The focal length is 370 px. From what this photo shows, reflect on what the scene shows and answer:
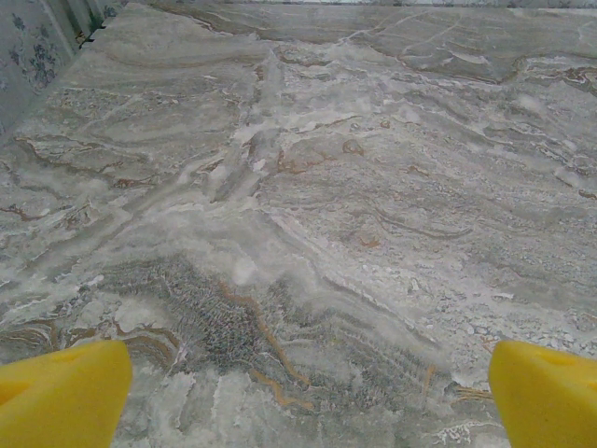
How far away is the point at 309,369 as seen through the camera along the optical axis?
150 millimetres

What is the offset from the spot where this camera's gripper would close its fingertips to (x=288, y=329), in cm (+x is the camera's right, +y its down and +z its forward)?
(-0.5, 1.2, 6.7)

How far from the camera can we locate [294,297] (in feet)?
0.56

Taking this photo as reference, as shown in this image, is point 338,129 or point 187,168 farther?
point 338,129

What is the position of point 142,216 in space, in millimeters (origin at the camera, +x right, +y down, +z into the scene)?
(-85, -4, 202)

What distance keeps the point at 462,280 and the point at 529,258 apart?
0.129 feet

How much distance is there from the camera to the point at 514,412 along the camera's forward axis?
83 mm

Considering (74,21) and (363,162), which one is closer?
(363,162)

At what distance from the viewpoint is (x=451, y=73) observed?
28.7cm

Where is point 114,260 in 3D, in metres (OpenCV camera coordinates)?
(-0.092, 0.019, 0.184)

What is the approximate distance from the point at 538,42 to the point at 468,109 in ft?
0.43

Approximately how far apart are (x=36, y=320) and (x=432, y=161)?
8.95 inches

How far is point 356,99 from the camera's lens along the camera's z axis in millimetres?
267

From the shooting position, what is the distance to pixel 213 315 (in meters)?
0.17

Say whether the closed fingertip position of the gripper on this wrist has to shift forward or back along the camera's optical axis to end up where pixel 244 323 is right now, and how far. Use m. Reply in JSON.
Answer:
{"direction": "forward", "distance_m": 0.070}

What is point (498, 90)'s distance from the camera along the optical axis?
0.894 feet

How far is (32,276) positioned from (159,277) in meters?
0.06

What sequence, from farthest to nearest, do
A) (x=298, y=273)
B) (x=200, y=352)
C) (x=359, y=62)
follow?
(x=359, y=62) > (x=298, y=273) > (x=200, y=352)

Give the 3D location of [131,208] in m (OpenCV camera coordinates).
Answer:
(-0.093, -0.009, 0.205)

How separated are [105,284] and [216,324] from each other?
0.06m

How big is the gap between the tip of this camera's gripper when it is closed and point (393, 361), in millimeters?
74

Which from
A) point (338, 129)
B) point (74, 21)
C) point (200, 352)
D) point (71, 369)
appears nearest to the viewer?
point (71, 369)

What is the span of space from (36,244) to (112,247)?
1.62 inches

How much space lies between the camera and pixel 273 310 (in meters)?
0.17

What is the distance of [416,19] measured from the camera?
34.7 centimetres

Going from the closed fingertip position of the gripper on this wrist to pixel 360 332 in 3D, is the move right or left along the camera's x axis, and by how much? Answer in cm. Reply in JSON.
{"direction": "right", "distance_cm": 2.6}

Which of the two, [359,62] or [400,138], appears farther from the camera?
[359,62]
